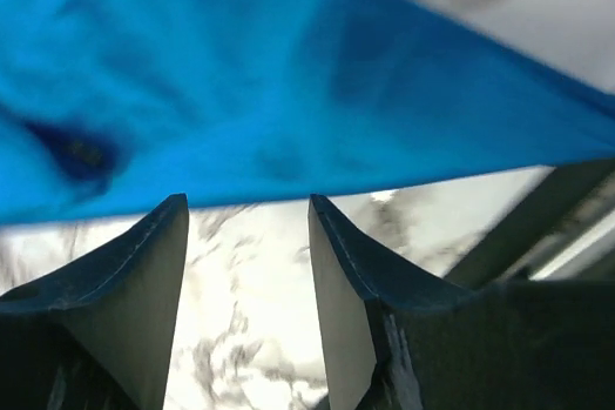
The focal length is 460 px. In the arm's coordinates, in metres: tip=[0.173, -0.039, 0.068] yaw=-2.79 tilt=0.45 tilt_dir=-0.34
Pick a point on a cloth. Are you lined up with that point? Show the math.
Cloth: at (110, 44)
Where the gripper would land: (296, 125)
Error right in the image: about -0.087 m
Error up in the image: about 0.025 m
Image right, in the arm's axes = (cos(yaw), sin(yaw)) = (cos(-2.79), sin(-2.79)) = (-0.939, -0.344)
Image up, in the arm's axes = (-sin(yaw), cos(yaw)) = (0.344, -0.939)
Move = error right * image right + error up * image up = -0.087 * (-0.939, -0.344) + 0.025 * (0.344, -0.939) = (0.090, 0.006) m
New position = tip + move = (0.173, -0.039) + (0.090, 0.006) = (0.263, -0.033) m
Distance to move = sqrt(0.090^2 + 0.006^2) = 0.090 m
Lined up (within 0.02 m)? 0.090 >= 0.02, so no
